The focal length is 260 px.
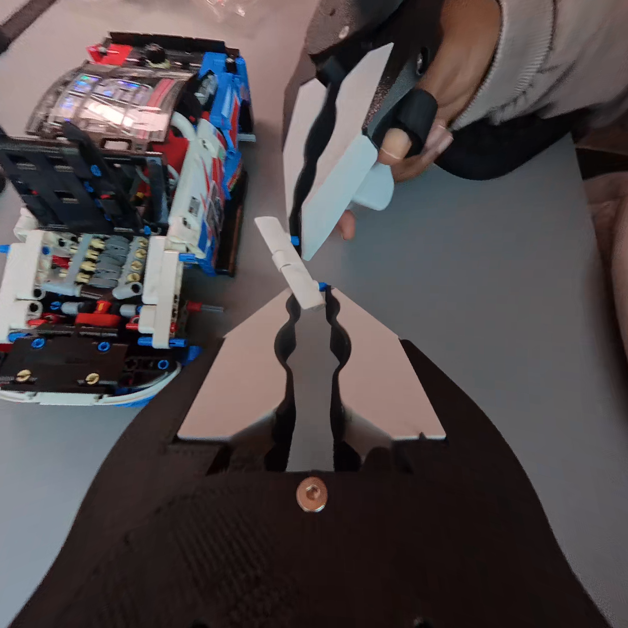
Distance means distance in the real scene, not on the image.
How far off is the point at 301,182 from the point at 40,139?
11.4cm

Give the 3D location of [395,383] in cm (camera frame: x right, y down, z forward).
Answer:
(2.4, 2.1, 7.9)

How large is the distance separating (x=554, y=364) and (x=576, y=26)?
218mm

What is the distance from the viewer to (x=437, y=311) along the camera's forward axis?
19.0 centimetres

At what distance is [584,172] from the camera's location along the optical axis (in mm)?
291

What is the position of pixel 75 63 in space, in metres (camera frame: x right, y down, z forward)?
(-0.242, -0.254, 0.268)

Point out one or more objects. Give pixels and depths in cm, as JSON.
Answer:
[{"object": "partly built race car", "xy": [119, 220], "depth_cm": 13.9}]

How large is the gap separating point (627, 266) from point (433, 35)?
199 mm

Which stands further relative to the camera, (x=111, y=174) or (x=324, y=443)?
(x=324, y=443)

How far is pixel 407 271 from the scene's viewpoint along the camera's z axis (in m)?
0.20

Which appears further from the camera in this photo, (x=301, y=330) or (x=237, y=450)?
(x=301, y=330)

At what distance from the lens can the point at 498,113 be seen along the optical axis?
21.8 centimetres

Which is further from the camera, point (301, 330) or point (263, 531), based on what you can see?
point (301, 330)

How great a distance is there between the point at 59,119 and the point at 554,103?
14.01 inches

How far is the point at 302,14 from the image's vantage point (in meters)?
0.32

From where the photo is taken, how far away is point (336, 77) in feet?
0.50

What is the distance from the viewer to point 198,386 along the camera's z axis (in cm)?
7.7

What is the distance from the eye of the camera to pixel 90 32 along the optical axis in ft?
0.94
